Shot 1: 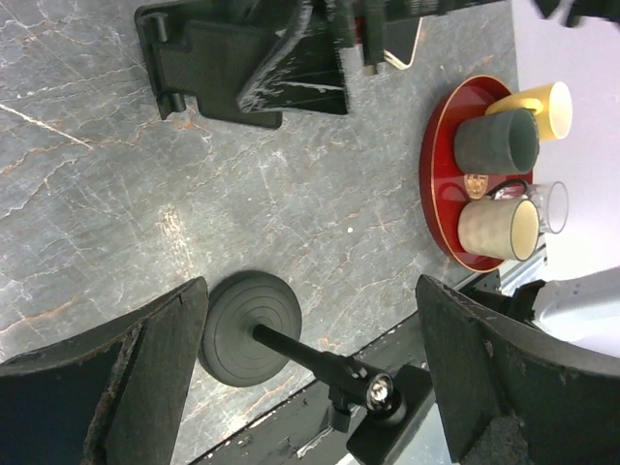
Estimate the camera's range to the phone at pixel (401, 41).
The phone at pixel (401, 41) sits about 0.471 metres away.
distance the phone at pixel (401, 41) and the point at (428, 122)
My estimate is 0.115 metres.
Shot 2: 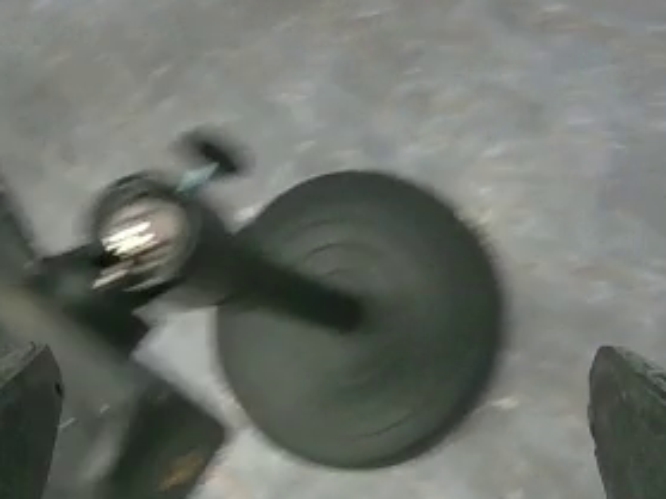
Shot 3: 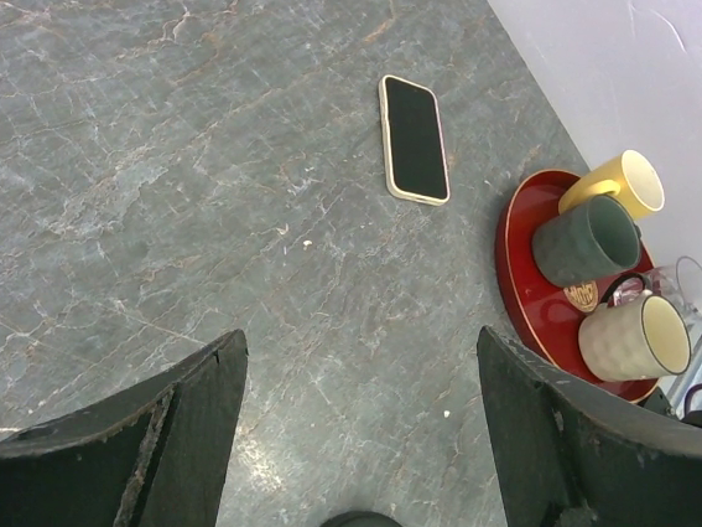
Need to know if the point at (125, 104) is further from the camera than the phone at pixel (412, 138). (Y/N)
N
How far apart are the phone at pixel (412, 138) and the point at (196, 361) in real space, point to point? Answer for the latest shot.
0.461 metres or so.
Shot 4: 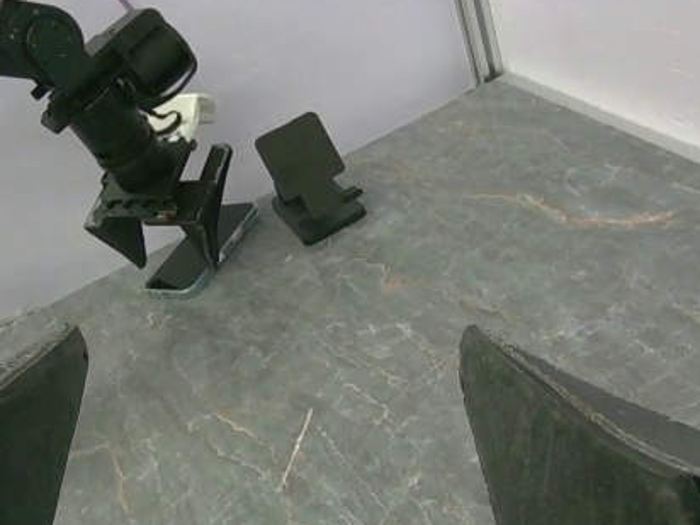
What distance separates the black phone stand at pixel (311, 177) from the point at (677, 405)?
It comes to 0.365 metres.
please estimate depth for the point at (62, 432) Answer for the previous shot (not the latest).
It's 0.076 metres away.
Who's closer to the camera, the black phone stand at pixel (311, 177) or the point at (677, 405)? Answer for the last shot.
That would be the point at (677, 405).
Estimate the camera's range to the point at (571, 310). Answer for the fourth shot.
0.481 metres or so.
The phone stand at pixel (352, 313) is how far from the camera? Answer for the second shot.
About 0.338 metres.
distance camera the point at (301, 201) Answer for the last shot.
Roughly 0.661 metres.
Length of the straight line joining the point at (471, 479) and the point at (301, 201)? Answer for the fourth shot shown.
Just about 0.344 metres.
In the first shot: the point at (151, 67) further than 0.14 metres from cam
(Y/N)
Y
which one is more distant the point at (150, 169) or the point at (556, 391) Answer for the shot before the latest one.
I'd go with the point at (150, 169).
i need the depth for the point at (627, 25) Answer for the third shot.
The camera is 0.653 metres from the point at (627, 25).
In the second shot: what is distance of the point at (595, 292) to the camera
The depth is 0.333 metres.
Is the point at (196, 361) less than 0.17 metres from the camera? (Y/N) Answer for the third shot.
Y
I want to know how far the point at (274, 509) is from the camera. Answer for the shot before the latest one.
Depth: 0.346 metres.
